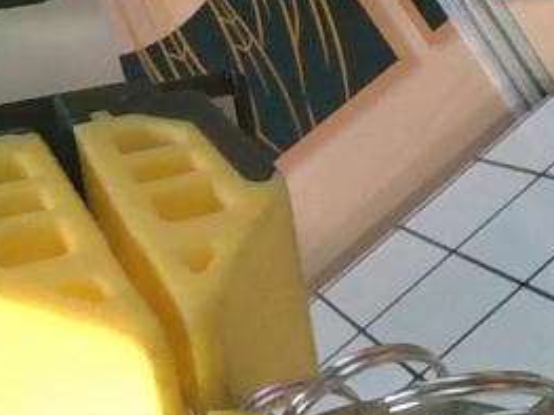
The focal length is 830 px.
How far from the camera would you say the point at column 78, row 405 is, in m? 0.098
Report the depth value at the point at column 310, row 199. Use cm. 84.4
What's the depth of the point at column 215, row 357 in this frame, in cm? 9.8
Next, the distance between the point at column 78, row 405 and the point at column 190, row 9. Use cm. 71.0
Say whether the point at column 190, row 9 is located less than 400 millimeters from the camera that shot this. no
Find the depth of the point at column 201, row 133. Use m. 0.140
